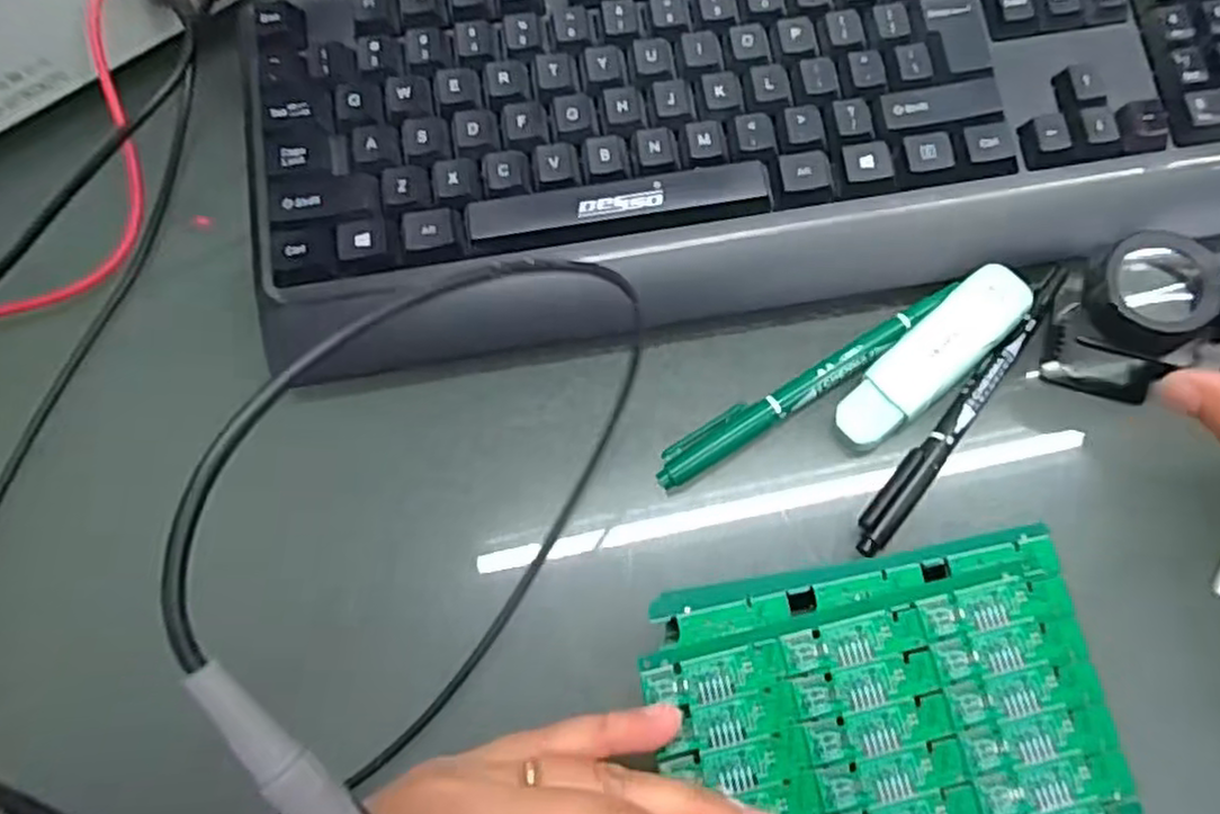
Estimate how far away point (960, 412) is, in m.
0.286
